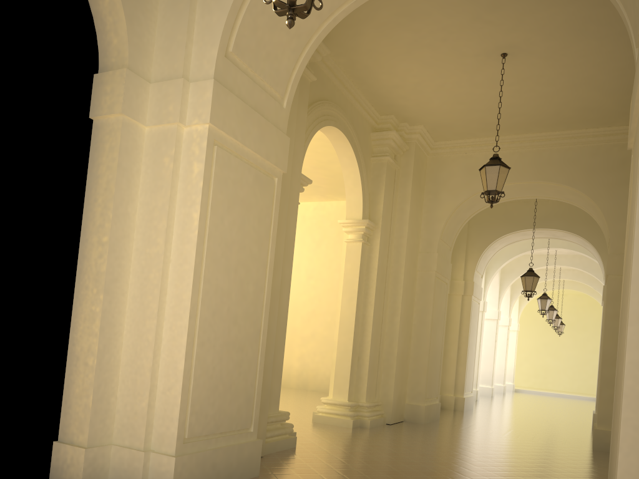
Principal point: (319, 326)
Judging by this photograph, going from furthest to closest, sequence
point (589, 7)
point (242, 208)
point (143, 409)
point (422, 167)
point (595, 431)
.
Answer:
1. point (422, 167)
2. point (595, 431)
3. point (589, 7)
4. point (242, 208)
5. point (143, 409)

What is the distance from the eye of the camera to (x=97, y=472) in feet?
16.9

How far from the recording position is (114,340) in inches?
207

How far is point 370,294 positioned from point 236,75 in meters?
6.62

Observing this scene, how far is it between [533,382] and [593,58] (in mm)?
30488

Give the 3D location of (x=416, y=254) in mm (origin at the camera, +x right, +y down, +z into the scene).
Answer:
(2280, -1689, 12838)

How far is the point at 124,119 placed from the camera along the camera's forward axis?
5.19 metres

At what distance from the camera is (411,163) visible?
40.1 feet

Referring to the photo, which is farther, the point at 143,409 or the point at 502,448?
the point at 502,448

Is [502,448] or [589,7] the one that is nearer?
[589,7]

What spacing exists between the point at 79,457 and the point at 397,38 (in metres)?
7.73

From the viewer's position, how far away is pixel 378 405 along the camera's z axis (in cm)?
1181

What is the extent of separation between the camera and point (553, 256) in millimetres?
24314

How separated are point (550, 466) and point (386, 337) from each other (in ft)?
14.9

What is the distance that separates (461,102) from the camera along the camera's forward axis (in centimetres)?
1074

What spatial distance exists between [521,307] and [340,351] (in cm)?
2361

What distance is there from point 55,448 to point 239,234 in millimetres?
2766

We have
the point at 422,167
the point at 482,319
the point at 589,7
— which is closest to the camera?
the point at 589,7

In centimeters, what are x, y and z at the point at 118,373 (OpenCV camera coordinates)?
(-196, 46, 533)

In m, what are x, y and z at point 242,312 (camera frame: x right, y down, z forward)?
(-0.83, -0.15, 5.92)

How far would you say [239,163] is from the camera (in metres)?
5.70

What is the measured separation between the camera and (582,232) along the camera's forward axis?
15.6m

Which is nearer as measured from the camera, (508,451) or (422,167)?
(508,451)
